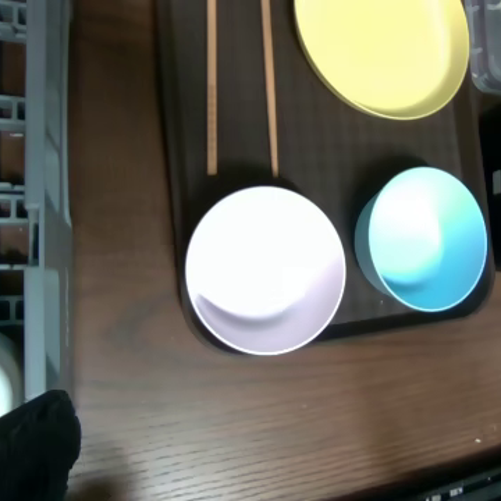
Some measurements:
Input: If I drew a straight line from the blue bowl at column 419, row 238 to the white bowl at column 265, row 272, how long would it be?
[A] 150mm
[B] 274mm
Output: A
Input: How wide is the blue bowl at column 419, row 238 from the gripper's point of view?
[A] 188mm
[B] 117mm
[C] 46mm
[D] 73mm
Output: B
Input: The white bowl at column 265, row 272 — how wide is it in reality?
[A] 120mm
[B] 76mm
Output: A
